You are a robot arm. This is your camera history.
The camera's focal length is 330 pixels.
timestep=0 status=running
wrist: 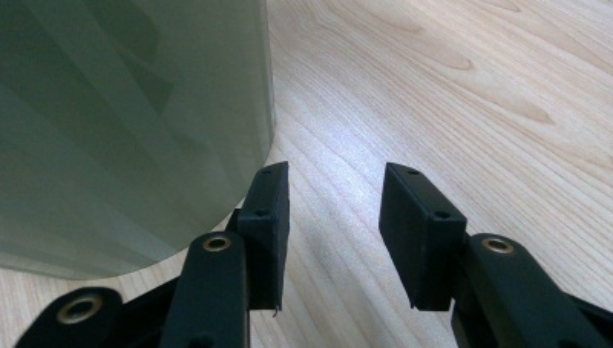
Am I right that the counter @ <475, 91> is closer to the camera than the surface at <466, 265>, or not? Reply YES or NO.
NO
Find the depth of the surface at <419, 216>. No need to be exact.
8cm
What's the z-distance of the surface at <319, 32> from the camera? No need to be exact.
22cm
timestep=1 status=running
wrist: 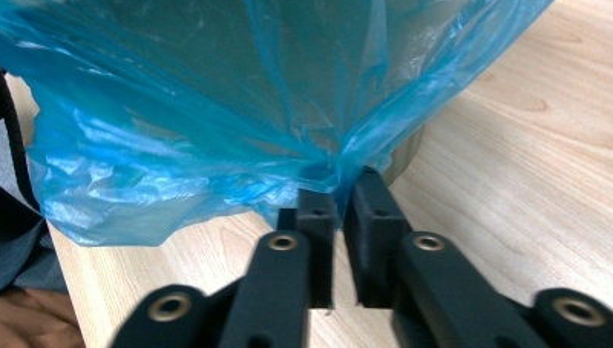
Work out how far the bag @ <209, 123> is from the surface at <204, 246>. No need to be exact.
17cm
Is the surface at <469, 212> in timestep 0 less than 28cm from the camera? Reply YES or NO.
YES
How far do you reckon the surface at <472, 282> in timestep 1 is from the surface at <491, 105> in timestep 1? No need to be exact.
22cm
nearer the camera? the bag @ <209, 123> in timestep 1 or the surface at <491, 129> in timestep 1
the bag @ <209, 123> in timestep 1
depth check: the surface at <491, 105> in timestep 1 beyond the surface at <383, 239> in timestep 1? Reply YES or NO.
YES
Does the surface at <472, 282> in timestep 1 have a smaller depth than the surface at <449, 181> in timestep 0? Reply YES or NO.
YES
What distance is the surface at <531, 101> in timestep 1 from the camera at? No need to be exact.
23cm
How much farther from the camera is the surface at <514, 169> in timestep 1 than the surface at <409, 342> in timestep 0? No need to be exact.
9cm
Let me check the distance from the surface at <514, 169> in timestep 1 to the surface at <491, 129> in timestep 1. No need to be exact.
3cm
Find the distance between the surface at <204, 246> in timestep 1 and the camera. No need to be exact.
25cm
